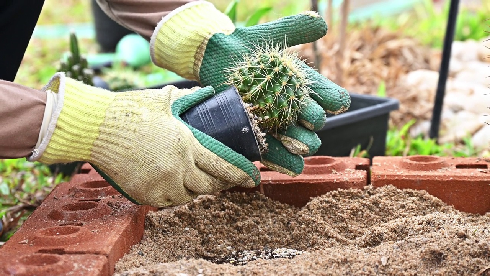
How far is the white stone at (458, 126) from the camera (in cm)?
329.5
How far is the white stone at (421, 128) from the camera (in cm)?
343.4
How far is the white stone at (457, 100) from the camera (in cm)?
364.3
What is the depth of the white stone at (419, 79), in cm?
395.7
